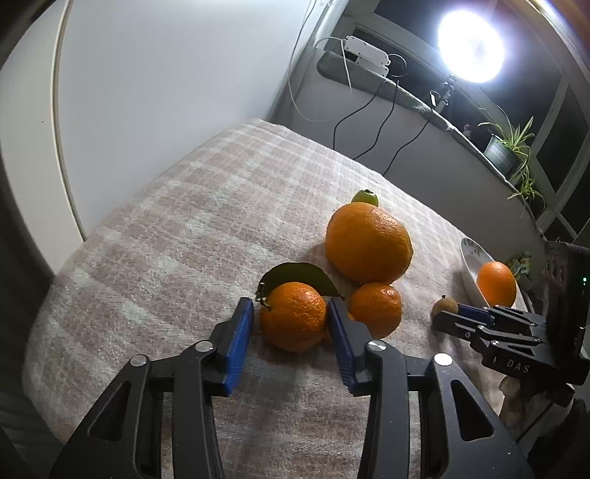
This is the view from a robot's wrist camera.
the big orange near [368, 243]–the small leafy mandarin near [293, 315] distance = 2.9 in.
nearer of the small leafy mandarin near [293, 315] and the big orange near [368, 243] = The small leafy mandarin.
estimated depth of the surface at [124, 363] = 3.1 in.
